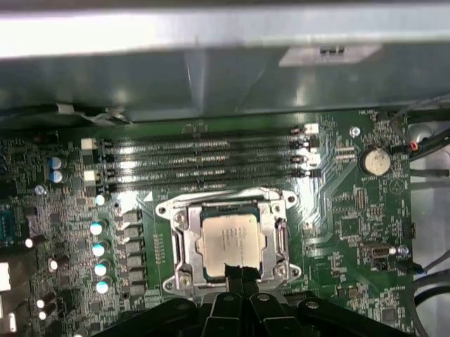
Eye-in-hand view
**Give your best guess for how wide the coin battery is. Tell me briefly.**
Close to 2.5 cm.

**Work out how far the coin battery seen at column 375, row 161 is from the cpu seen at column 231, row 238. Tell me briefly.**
Roughly 12.1 cm in a straight line.

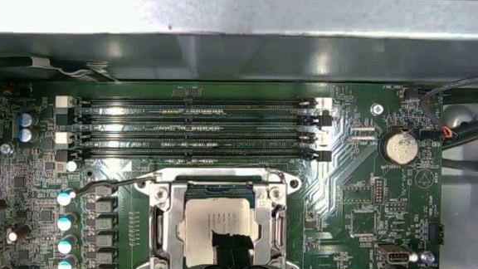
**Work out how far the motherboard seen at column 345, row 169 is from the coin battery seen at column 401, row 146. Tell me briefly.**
Roughly 3.7 cm in a straight line.

